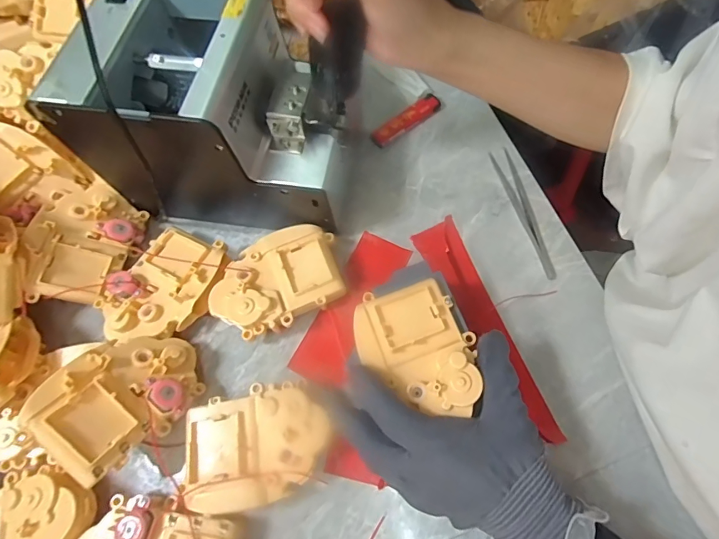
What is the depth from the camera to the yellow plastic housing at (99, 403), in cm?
29.0
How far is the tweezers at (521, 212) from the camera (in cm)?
40.0
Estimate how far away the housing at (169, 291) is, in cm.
33.8
